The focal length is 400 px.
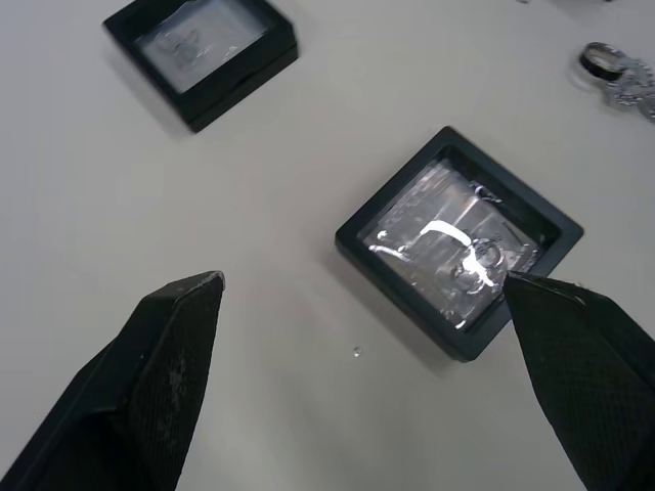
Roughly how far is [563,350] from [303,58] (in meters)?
0.186

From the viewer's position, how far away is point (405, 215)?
17.6 centimetres

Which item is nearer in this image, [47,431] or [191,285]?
[47,431]

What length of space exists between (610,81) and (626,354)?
0.600ft

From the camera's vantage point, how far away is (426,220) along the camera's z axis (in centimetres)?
17.5

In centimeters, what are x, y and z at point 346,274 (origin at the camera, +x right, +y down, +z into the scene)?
(0.8, 1.2, 16.9)

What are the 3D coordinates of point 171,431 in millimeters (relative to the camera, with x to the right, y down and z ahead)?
(-26, 31, 66)

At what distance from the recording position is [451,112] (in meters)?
0.191

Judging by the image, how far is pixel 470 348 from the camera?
141 mm

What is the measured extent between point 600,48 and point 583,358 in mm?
191

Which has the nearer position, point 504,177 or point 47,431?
point 47,431

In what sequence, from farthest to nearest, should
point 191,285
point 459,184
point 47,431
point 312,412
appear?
point 459,184
point 312,412
point 191,285
point 47,431

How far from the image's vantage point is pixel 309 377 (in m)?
0.154

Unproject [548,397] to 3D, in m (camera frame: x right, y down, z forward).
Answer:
(0.045, 0.031, 0.081)

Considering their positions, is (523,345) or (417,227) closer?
(523,345)

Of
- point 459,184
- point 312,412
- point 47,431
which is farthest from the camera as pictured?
point 459,184

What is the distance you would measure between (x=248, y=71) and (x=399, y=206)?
0.096 m

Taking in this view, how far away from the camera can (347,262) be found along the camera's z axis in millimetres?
171

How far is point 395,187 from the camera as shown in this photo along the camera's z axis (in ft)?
0.540

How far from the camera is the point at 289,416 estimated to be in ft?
0.475

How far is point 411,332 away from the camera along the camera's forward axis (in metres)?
0.160

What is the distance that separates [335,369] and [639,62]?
0.671ft

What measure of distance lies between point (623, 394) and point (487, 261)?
4.31 inches
